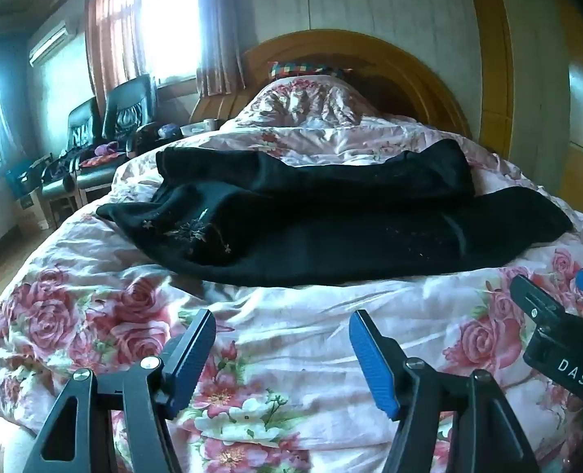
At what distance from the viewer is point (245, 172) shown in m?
0.40

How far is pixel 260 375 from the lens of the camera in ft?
0.56

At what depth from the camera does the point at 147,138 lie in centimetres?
147.2

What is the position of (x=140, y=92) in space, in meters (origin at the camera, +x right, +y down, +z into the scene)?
(-1.182, -1.169, 1.498)

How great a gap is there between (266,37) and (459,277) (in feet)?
6.32

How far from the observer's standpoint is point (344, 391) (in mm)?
157

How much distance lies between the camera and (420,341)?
0.17m

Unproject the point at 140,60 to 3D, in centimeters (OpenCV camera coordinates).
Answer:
(-124.1, -150.2, 143.0)

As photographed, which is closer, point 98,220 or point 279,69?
point 98,220

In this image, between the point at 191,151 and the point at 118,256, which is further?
the point at 191,151

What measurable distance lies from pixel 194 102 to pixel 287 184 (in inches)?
70.50

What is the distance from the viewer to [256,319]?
0.671ft

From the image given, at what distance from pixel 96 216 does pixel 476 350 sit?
50.4 cm

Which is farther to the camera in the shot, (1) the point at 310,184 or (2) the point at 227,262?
(1) the point at 310,184

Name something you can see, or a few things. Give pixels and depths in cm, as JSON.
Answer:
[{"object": "floral pillow", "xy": [303, 102], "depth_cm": 121.8}, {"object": "wooden headboard", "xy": [369, 55], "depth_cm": 138.8}, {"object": "floral bedspread", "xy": [287, 348], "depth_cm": 18.4}]

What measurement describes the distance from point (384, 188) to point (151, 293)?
350 millimetres

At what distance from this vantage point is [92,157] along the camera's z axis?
1381 mm

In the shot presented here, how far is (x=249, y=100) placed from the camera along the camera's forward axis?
161.4cm
